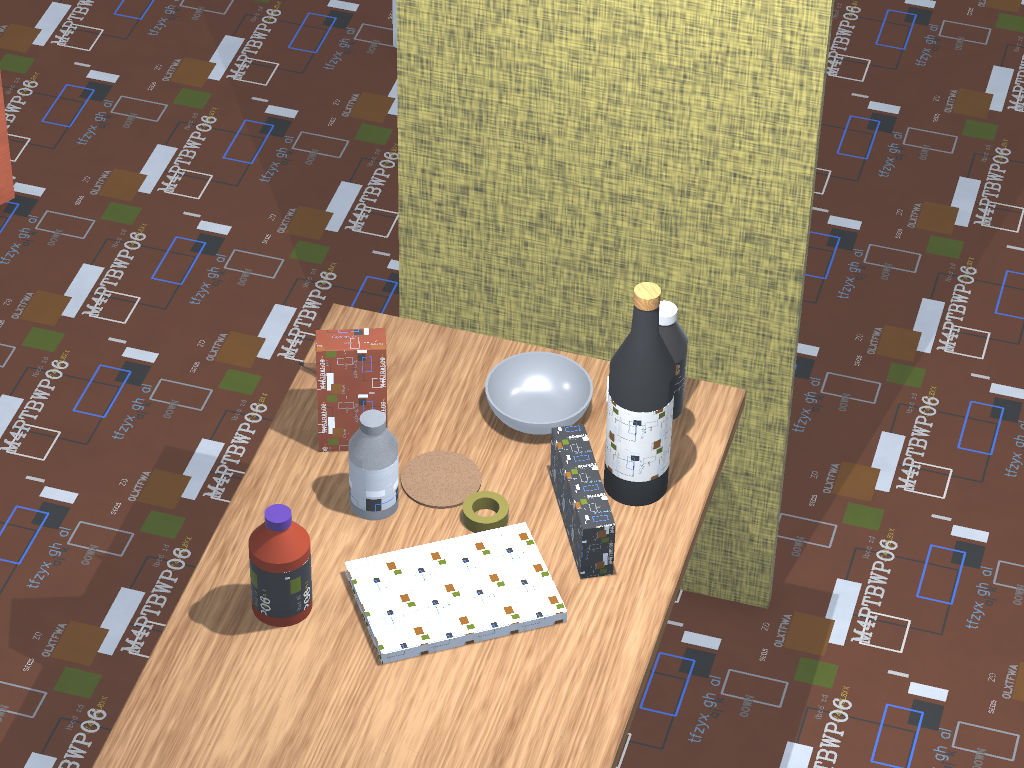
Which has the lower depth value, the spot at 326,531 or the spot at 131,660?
spot at 326,531
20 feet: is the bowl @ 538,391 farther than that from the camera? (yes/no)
No
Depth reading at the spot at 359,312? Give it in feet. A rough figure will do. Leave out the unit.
13
